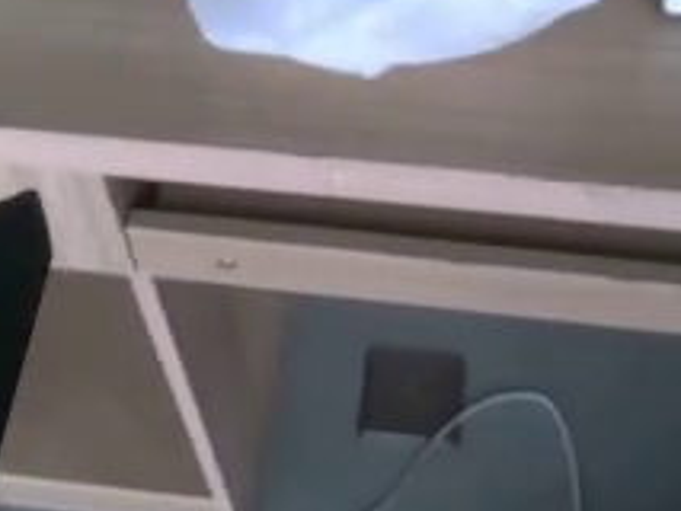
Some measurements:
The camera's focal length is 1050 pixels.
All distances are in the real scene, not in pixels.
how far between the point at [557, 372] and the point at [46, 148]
32.8 in
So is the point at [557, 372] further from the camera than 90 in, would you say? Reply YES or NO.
NO
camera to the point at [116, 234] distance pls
23.5 in
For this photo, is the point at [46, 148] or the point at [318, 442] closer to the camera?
the point at [46, 148]
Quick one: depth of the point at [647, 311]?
23.5 in
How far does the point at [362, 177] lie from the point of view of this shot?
19.5 in
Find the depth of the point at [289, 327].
49.7 in
